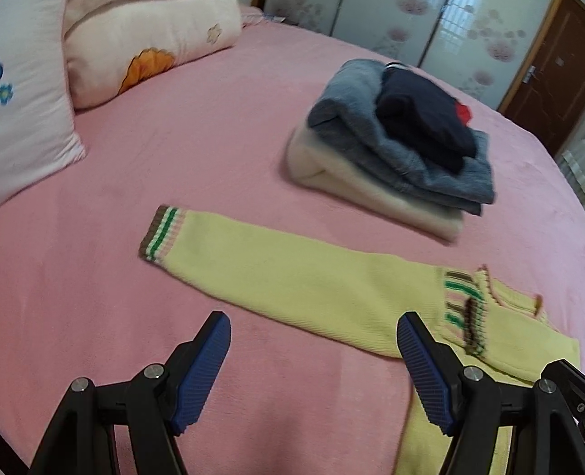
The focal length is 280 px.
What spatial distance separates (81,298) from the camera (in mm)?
216

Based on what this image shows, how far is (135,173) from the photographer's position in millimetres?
333

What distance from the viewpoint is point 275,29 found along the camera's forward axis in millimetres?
1122

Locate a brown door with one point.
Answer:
[557,69]

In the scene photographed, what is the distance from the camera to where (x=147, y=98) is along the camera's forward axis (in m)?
0.467

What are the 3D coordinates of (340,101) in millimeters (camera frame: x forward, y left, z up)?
(291, -53, 157)

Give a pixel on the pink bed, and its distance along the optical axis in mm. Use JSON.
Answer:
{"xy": [131, 300], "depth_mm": 227}

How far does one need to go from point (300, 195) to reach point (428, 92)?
255 mm

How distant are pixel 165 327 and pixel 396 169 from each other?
311mm

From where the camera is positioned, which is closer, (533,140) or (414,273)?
(414,273)

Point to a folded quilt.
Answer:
[149,19]

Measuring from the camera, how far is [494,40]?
47.41 inches

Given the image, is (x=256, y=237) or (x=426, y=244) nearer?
(x=256, y=237)

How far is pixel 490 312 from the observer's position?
0.272 metres

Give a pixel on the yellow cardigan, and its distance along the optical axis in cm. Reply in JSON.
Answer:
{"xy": [312, 282], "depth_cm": 27.1}

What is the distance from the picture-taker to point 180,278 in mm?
248

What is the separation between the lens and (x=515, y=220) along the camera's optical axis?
0.445 metres

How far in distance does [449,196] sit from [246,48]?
85.8 centimetres

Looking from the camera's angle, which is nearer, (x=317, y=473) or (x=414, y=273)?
(x=317, y=473)

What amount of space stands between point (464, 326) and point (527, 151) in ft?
3.548

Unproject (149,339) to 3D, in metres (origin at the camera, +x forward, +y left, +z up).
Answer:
(0.209, 0.125, -0.086)
